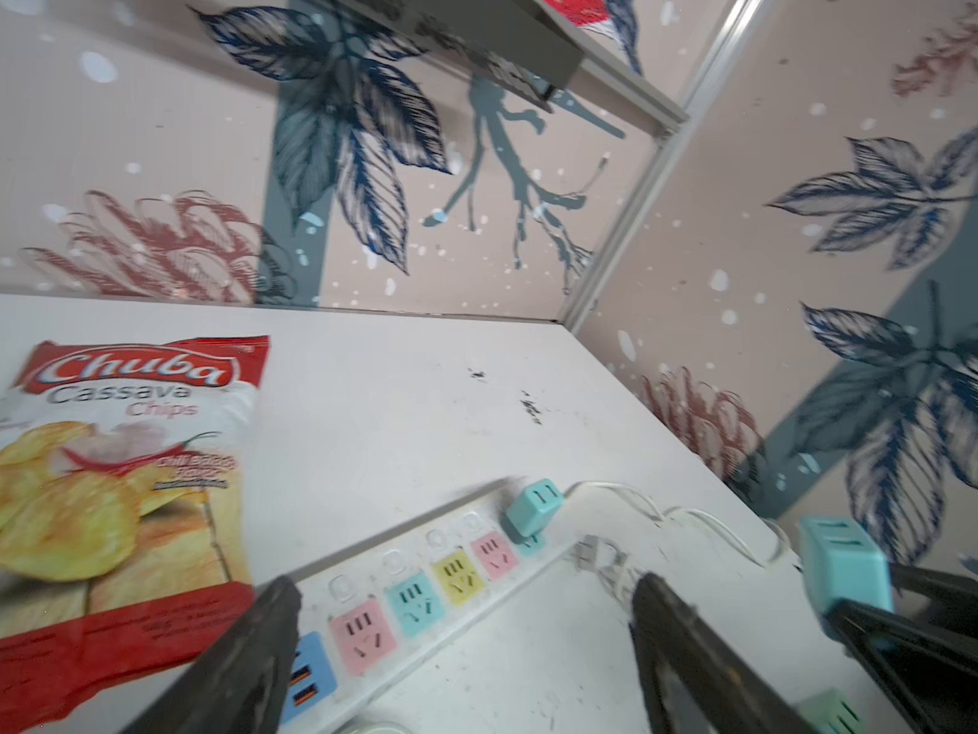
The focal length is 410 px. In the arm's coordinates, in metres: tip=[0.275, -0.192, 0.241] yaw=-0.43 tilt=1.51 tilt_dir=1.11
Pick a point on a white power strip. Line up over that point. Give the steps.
White power strip: at (403, 592)
Going straight down, the gripper lands: below the image
Error right in the image ≈ 0.034 m
Error up in the image ≈ 0.120 m
Image right, in the arm's axes = (cos(yaw), sin(yaw)) = (cos(-0.43), sin(-0.43)) = (0.909, -0.417)
Image up, in the arm's axes = (-sin(yaw), cos(yaw)) = (0.417, 0.909)
Move = error right × image right + error up × image up = 0.034 × (0.909, -0.417) + 0.120 × (0.417, 0.909) = (0.081, 0.095) m
Goal = tip + move = (0.275, -0.192) + (0.081, 0.095) = (0.356, -0.097) m
Distance to move = √(0.081² + 0.095²) = 0.125 m
Lined up already (within 0.02 m)? 0.125 ≥ 0.02, so no
